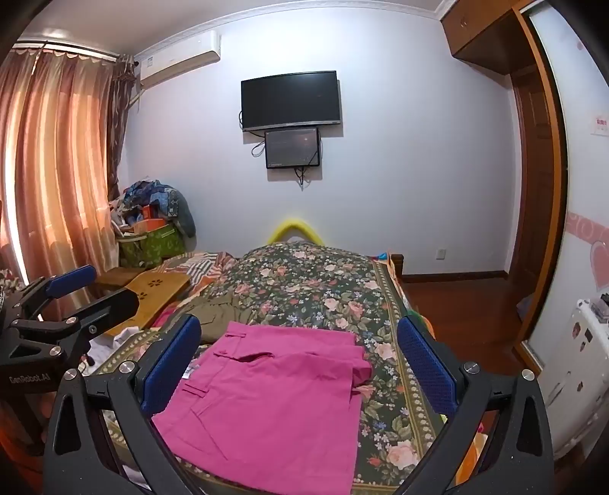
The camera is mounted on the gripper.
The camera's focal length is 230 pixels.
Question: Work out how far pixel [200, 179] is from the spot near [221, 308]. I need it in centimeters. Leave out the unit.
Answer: 151

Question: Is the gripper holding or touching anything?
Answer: The gripper doesn't appear to be holding anything; a pink garment lies on the bed between its open jaws.

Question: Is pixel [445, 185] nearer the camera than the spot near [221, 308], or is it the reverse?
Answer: spot near [221, 308]

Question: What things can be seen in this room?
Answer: Bed with floral cover, pink garment, wall-mounted screen, air conditioner, curtains, wooden door, pile of clothes, robot grippers

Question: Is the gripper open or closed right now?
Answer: Wide open

